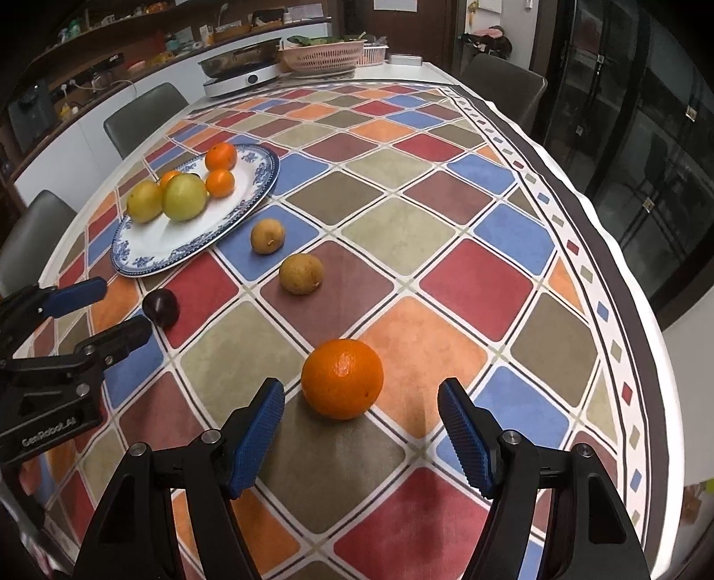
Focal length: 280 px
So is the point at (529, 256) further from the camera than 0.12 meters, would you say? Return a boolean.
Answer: True
